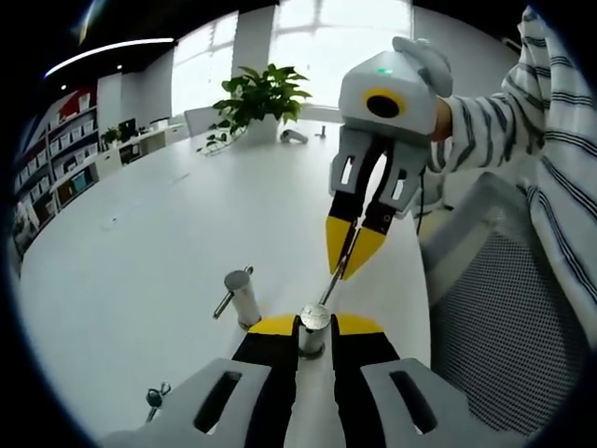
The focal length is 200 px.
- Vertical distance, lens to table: 18 centimeters.
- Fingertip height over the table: 6 centimeters.
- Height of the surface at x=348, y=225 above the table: 9 centimeters.
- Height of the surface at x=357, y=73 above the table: 20 centimeters.
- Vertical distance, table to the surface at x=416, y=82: 20 centimeters.
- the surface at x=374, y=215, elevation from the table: 10 centimeters.
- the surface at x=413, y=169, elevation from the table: 14 centimeters.
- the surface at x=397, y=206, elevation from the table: 11 centimeters.
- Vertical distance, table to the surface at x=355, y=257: 7 centimeters.
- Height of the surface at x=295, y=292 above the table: 0 centimeters.
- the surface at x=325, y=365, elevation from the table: 0 centimeters.
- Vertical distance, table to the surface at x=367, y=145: 15 centimeters.
